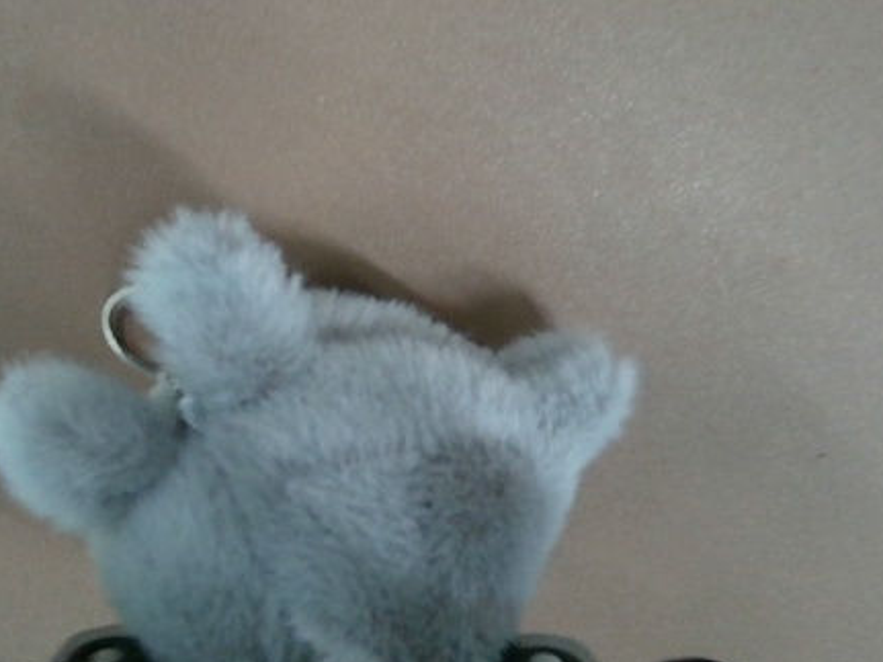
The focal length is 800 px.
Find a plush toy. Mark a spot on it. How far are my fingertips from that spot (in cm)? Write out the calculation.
Where the fingertips would meet: pixel (329, 620), depth ≈ 16.4 cm
Plush toy: pixel (320, 517), depth ≈ 11.8 cm
Ahead = object depth - fingertip depth = 11.8 - 16.4 = -4.6 cm
Right of the fingertips ≈ 0.2 cm
Down from the fingertips ≈ -3.3 cm
Straight-line distance = √(ahead² + right² + down²) = √((-4.6)² + 0.2² + (-3.3)²) = 5.7 cm
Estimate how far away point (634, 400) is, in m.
0.165
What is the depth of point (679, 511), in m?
0.176
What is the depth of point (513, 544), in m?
0.123
